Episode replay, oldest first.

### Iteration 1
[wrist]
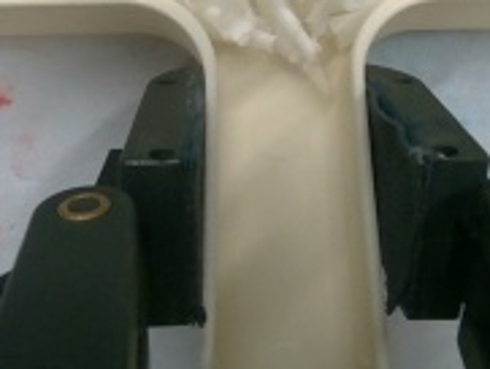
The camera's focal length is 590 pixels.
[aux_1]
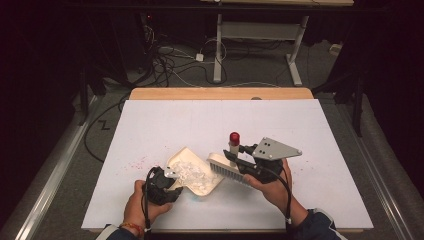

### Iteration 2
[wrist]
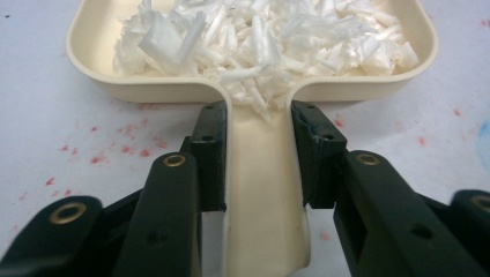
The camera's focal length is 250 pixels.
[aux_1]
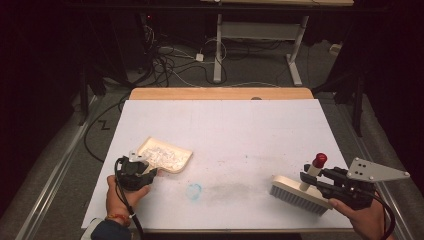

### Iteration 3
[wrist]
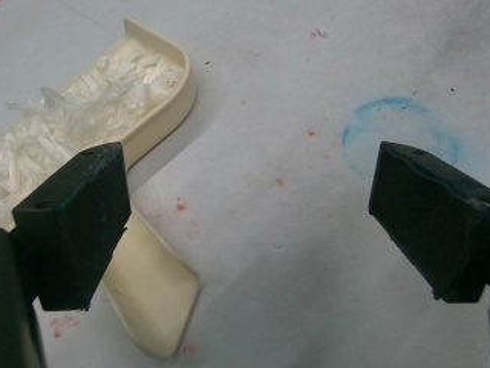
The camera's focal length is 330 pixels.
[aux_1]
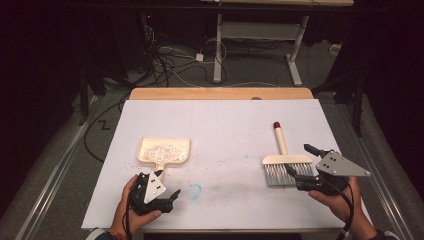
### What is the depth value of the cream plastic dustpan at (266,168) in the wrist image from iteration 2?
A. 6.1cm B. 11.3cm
B.

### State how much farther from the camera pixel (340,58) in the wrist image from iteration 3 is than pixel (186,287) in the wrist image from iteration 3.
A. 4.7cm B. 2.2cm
A.

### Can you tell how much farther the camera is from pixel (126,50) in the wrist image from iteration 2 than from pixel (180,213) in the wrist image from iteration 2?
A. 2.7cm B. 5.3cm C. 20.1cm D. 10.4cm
B.

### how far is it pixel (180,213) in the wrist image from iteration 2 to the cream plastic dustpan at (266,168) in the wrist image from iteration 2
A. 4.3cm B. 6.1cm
B.

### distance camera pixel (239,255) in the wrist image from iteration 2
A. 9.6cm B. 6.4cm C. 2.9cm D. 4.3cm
A.

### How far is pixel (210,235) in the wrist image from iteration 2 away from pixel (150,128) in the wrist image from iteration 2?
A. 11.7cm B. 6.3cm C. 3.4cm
B.

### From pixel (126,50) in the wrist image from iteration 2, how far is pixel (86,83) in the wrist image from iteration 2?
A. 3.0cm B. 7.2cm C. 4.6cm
C.

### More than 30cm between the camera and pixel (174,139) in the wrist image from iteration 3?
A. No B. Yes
A.

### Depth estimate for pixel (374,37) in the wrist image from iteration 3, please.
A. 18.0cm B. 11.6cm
A.

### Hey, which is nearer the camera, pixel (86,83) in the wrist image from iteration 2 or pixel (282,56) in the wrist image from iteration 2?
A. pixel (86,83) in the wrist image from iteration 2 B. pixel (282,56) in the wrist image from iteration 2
B.

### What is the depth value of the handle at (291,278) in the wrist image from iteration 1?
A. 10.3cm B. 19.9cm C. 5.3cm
A.

